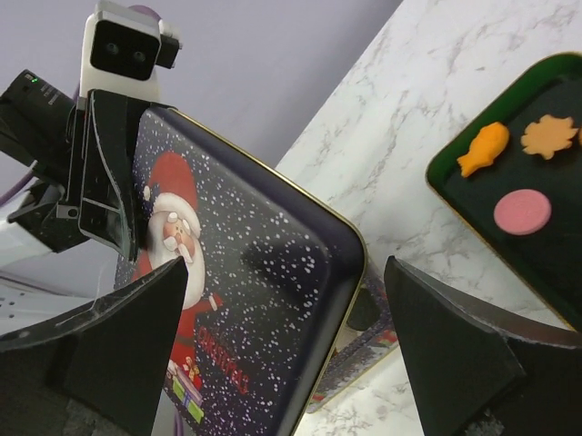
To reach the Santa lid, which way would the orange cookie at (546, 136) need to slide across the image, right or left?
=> left
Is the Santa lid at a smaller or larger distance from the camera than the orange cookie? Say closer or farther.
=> closer
